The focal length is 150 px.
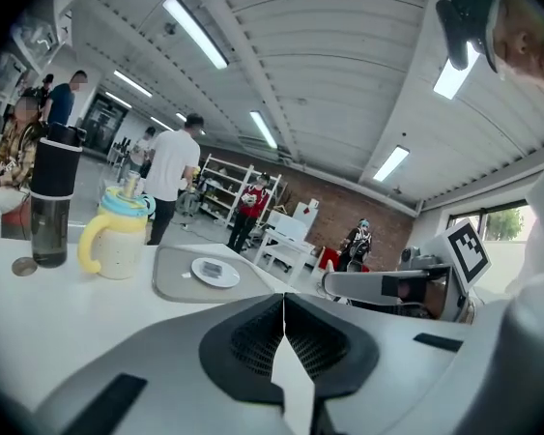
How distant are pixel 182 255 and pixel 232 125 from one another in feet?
15.285

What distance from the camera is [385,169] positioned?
2.057m

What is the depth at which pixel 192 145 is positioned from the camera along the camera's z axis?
1.206 meters

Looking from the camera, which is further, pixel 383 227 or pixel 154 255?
pixel 383 227

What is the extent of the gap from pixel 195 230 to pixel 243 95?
2968 millimetres

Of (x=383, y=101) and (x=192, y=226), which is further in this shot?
(x=192, y=226)

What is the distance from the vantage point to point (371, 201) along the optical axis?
348.3cm

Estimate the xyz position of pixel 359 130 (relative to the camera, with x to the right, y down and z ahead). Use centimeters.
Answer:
(149.5, -151.6, 206.2)

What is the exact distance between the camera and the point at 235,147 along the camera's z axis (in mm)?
5029

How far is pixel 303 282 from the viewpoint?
8.483ft

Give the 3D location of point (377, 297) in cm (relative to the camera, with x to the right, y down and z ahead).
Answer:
(10.0, 7.7, 10.9)

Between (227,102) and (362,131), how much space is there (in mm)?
3064

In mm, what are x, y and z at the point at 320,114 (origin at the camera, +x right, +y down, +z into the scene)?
(820, -1822, 2182)

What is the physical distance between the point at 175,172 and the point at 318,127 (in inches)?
103.42

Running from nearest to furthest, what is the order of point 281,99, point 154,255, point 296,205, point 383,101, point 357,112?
point 154,255 → point 383,101 → point 357,112 → point 281,99 → point 296,205

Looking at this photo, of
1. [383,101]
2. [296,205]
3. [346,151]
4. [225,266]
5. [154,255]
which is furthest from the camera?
[296,205]

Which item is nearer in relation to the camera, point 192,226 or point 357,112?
point 357,112

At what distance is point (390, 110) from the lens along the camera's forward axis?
4.448ft

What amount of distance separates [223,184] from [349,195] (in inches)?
154.57

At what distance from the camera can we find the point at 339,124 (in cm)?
217.9

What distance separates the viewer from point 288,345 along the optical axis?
26.6cm

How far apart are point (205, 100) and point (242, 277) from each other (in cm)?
433.4

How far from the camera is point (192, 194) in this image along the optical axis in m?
3.648
